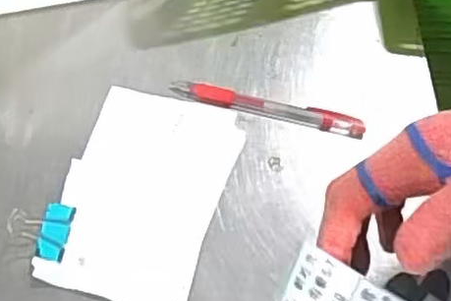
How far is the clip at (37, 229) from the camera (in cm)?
48.0
